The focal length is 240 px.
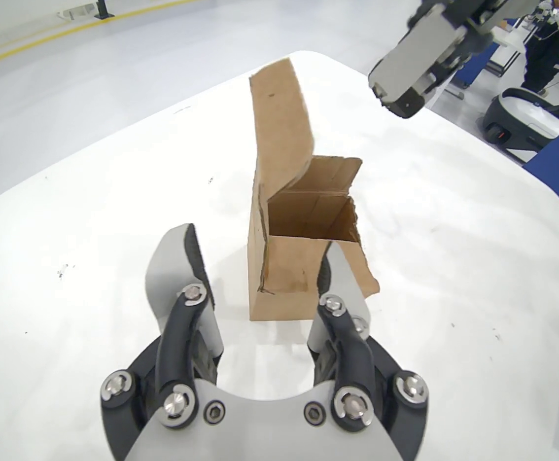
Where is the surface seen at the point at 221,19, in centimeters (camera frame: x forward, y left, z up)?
(231.2, 56.3, 206.7)

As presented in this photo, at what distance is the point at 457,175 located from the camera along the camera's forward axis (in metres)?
0.377

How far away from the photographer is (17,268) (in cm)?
18.6

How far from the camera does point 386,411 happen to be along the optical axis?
0.069 metres

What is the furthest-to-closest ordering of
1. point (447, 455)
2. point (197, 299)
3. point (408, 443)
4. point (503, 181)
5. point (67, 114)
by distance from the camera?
point (67, 114) → point (503, 181) → point (447, 455) → point (197, 299) → point (408, 443)

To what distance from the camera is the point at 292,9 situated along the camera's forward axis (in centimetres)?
277.4

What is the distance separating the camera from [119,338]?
17.5cm

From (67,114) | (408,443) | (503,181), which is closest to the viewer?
(408,443)

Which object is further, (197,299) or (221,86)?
(221,86)

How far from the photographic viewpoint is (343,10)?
10.007ft

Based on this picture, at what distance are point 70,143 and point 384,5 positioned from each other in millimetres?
4501

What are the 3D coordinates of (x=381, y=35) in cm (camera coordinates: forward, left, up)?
(276.9, -115.6, 221.9)

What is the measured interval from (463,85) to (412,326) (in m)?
2.994

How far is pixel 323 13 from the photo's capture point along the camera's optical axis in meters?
2.855

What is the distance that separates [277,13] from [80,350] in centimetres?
347.6

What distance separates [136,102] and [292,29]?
189.0 centimetres

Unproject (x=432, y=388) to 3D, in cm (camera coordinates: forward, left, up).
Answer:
(19.9, -13.6, -13.9)

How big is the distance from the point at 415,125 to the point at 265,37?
2.411 m

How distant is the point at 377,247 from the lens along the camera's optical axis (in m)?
0.273

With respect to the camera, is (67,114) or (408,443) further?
(67,114)

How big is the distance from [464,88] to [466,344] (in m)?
2.998

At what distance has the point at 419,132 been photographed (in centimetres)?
42.5

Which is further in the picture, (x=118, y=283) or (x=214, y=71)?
(x=214, y=71)
